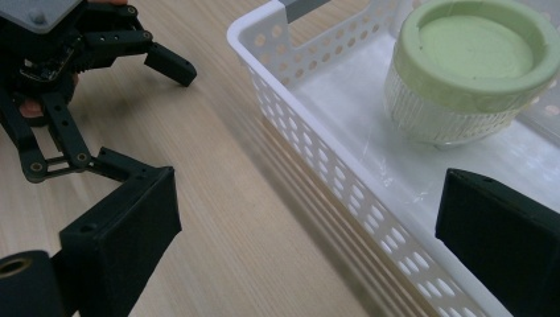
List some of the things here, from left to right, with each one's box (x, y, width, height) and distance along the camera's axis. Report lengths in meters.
1. white plastic basket: [228, 0, 332, 317], 0.237 m
2. green lidded container: [384, 0, 176, 147], 0.155 m

